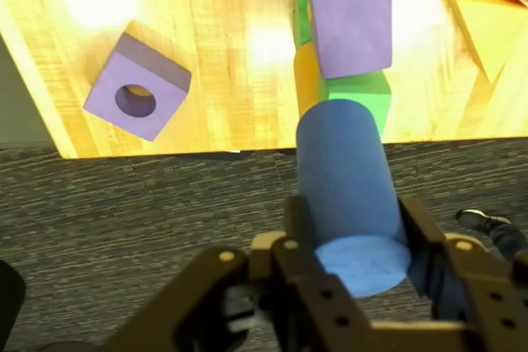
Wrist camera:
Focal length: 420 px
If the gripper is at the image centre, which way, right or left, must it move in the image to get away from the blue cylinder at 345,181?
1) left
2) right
1)
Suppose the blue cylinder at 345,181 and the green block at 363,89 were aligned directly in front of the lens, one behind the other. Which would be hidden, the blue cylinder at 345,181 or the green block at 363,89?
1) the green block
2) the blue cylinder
1)
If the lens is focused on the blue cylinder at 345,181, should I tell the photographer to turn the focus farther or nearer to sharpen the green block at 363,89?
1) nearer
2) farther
2)
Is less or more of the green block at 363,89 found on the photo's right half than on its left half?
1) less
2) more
2)
